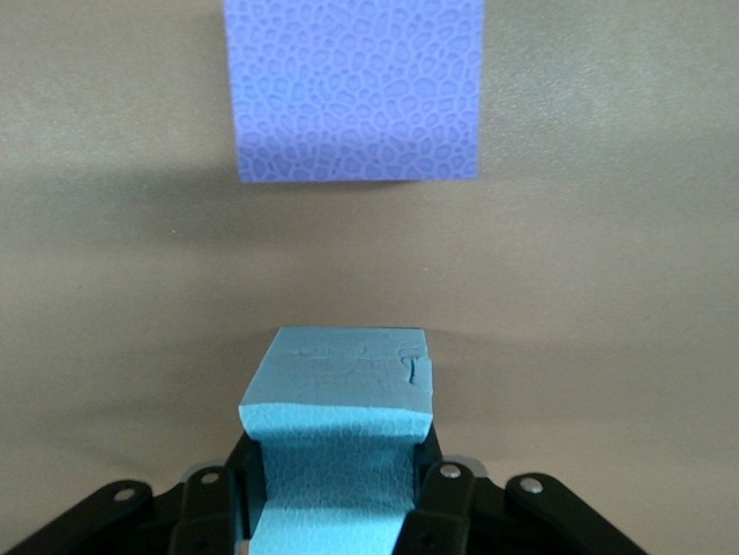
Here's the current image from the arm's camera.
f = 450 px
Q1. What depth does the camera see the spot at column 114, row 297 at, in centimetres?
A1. Its depth is about 17.8cm.

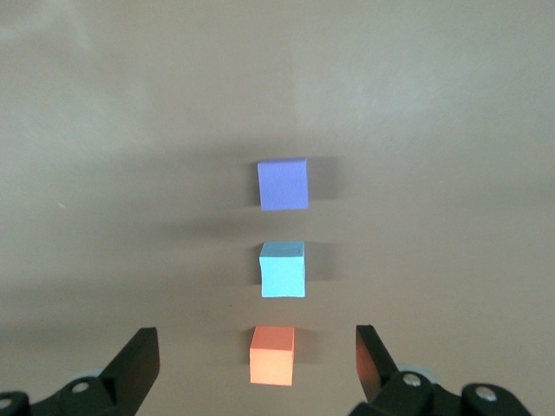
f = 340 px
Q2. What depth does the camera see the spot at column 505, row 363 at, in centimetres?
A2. Its depth is about 51.8cm.

